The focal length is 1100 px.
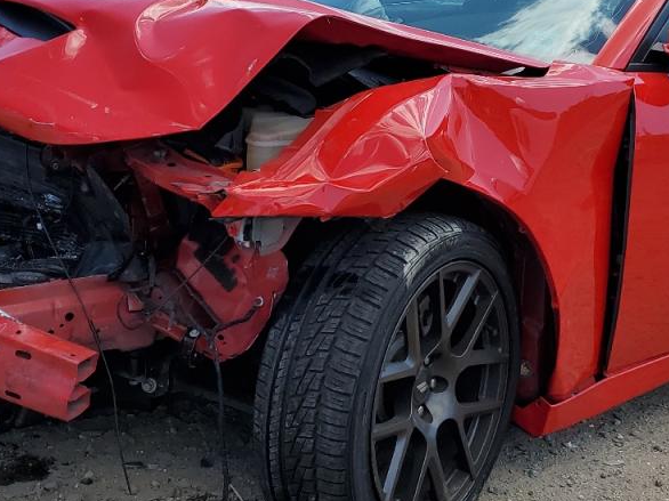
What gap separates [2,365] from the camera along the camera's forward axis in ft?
7.49

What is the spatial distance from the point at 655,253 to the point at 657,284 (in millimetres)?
90

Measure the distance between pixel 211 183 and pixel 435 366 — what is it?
0.70m

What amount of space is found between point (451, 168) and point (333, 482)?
704 mm

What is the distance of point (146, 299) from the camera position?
99.4 inches

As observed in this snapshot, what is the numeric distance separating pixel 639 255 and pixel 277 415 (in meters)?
1.05

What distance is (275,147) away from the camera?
2413 millimetres

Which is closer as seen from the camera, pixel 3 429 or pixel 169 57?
pixel 169 57

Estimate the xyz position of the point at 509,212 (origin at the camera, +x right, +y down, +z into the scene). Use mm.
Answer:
(400, -86, 2481)

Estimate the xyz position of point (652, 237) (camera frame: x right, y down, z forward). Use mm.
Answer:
(826, -31, 2804)

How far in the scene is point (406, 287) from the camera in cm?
236

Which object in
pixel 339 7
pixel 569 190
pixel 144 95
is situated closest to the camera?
pixel 144 95

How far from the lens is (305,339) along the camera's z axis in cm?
235

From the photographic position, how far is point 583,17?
2.88m

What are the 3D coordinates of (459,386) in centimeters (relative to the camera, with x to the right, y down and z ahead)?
(31, 33, 270)

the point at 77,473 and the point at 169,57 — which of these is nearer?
the point at 169,57

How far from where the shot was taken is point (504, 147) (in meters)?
2.45

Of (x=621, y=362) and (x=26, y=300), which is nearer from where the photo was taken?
(x=26, y=300)

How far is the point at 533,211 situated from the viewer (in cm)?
252

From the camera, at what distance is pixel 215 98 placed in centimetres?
218

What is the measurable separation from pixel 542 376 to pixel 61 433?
4.41 ft

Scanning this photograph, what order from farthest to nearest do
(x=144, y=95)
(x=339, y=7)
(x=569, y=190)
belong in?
(x=339, y=7) > (x=569, y=190) > (x=144, y=95)

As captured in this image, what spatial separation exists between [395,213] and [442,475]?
679 mm
